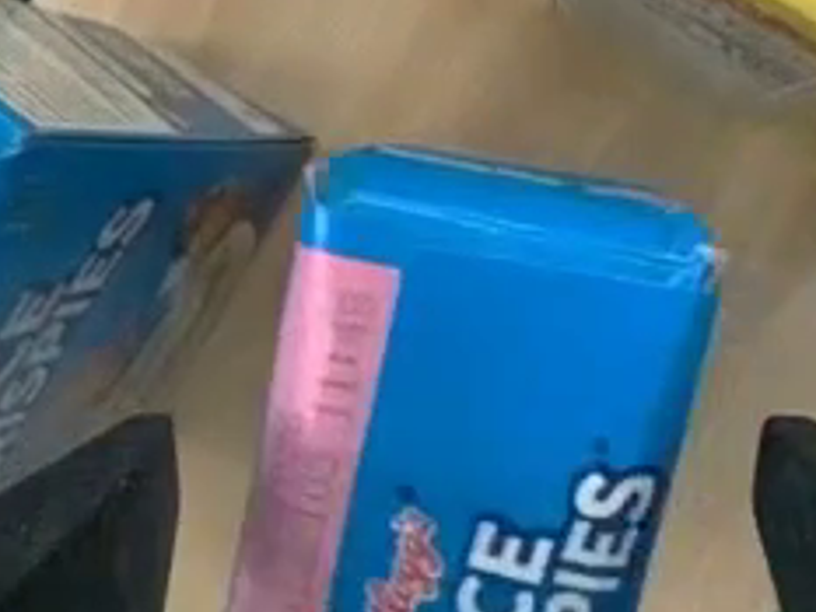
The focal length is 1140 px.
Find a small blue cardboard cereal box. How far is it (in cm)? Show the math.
Location: (502, 288)
Endpoints: (252, 495), (640, 568)
Size in pixels = √((640 - 252)² + (568 - 495)²) = 395 px
Actual size ≈ 3.8 cm
Distance from the camera = focal length × actual size / size in pixels = 1140 × 3.8 / 395 = 11.0 cm
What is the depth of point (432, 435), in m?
0.107
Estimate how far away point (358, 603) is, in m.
0.110
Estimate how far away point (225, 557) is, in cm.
25.0
